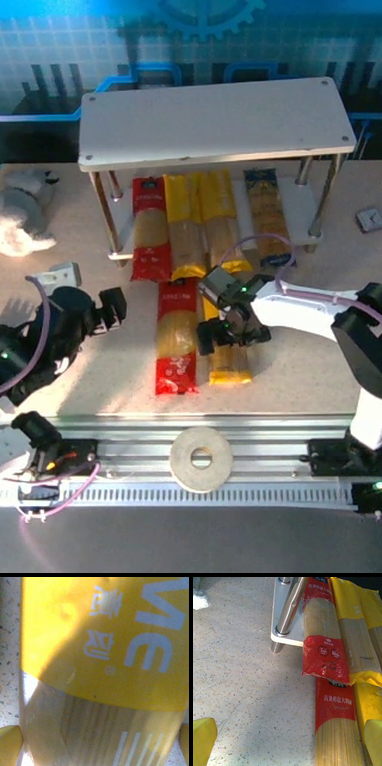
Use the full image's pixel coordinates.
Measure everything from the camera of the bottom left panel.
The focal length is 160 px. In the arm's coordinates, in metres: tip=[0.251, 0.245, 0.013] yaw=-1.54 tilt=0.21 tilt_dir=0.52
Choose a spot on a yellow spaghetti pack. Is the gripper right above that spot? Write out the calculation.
Yellow spaghetti pack: pixel (104, 648)
Going straight down, the gripper lands at: (99, 733)
Error right in the image ≈ 0.004 m
Error up in the image ≈ 0.052 m
Image right, in the arm's axes = (cos(yaw), sin(yaw)) = (cos(-1.54), sin(-1.54)) = (0.031, -1.000)
Image up, in the arm's axes = (-sin(yaw), cos(yaw)) = (1.000, 0.031)
Move = error right * image right + error up * image up = 0.004 * (0.031, -1.000) + 0.052 * (1.000, 0.031) = (0.052, -0.002) m
Goal = tip + move = (0.251, 0.245) + (0.052, -0.002) = (0.303, 0.243) m
Distance to move = sqrt(0.052^2 + (-0.002)^2) = 0.052 m
Lined up (within 0.02 m)? 0.052 >= 0.02, so no
